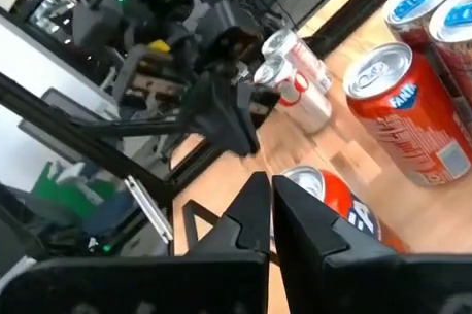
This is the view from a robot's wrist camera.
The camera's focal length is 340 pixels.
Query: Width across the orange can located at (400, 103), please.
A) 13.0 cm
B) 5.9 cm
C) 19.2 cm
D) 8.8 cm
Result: B
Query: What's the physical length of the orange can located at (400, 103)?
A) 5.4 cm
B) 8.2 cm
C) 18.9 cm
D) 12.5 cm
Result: D
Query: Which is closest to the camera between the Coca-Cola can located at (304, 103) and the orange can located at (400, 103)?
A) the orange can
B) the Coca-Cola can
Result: A
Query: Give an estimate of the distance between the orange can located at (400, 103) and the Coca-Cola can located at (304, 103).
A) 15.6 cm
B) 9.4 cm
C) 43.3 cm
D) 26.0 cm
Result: D
